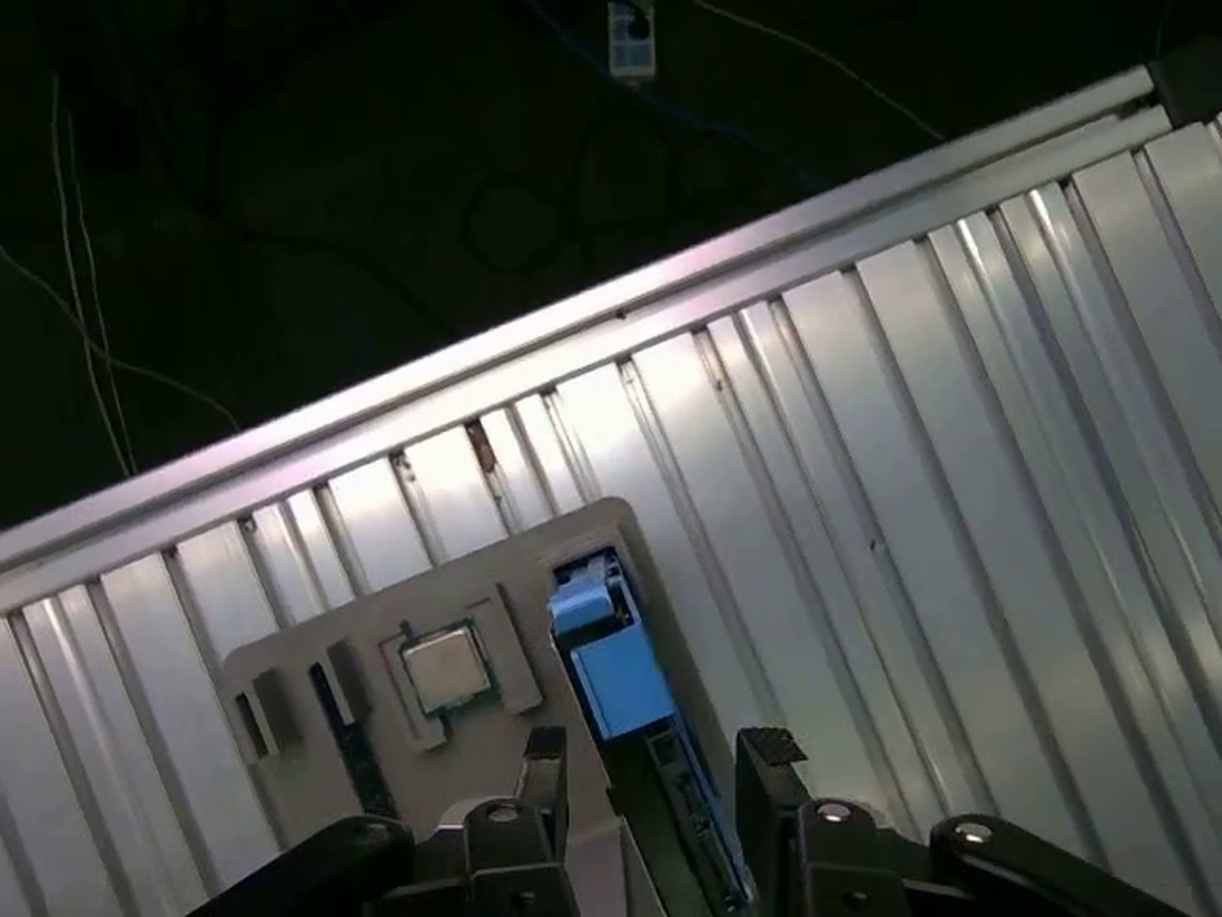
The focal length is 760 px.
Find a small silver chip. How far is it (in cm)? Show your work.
Location: (443, 663)
Edge pixels: (433, 634), (460, 704)
Span in the image = √((460 − 433)² + (704 − 634)²) = 75 px
Physical span ≈ 3.4 cm
Depth = focal length × physical span ÷ span in the image = 760 × 3.4 ÷ 75 = 34.5 cm
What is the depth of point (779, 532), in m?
0.368
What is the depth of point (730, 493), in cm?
36.7
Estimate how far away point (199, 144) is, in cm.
121.0
